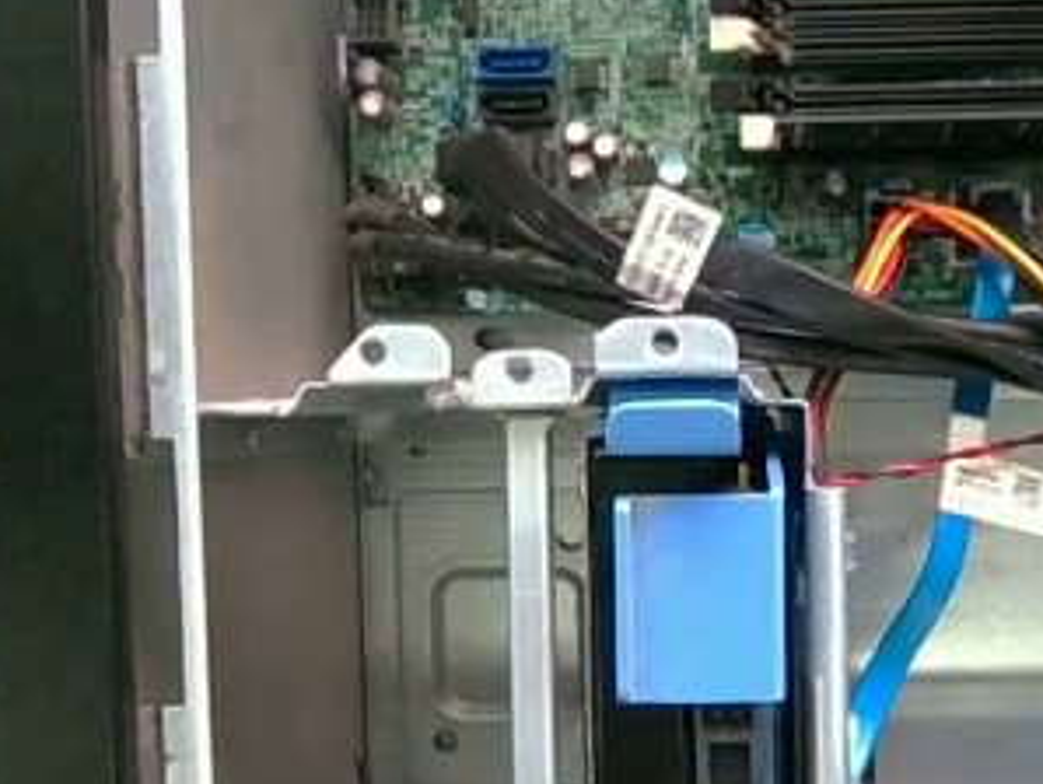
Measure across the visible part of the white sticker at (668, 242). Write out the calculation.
Actual size ≈ 2.0 cm
Edge pixels: (641, 296), (690, 199)
Apparent size = √((690 − 641)² + (296 − 199)²) = 109 px
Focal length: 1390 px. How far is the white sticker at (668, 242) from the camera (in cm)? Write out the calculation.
Distance = focal length × actual size / apparent size = 1390 × 2.0 / 109 = 25.5 cm
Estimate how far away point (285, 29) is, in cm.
27.0
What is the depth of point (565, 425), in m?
0.176
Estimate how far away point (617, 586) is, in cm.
17.2
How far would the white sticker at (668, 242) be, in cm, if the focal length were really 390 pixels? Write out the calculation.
Distance = focal length × actual size / apparent size = 390 × 2.0 / 109 = 7.2 cm
